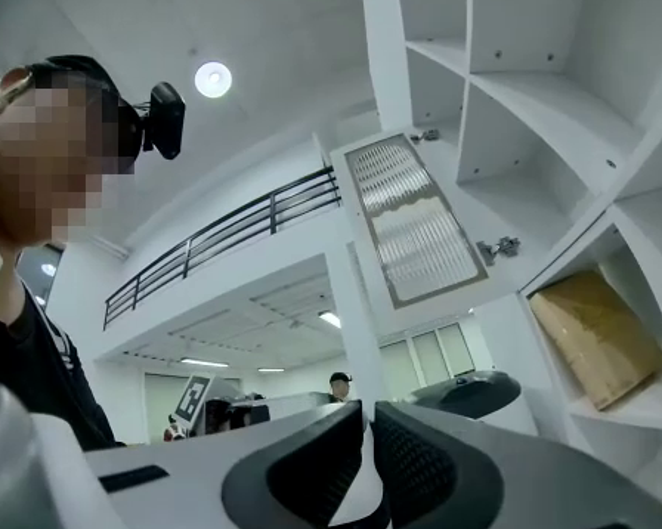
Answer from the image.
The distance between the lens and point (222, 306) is 273.5 cm.
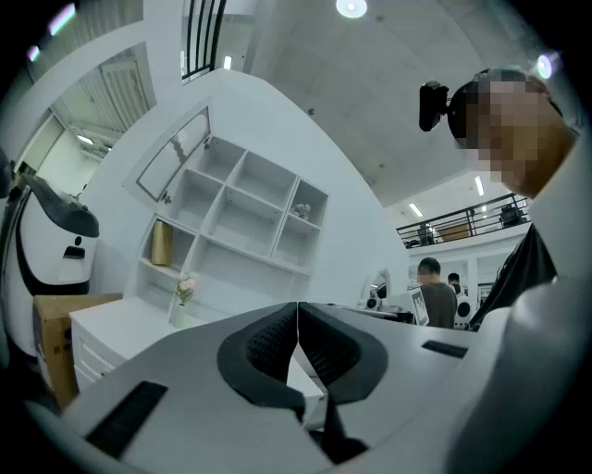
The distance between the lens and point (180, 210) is 80.8 cm.
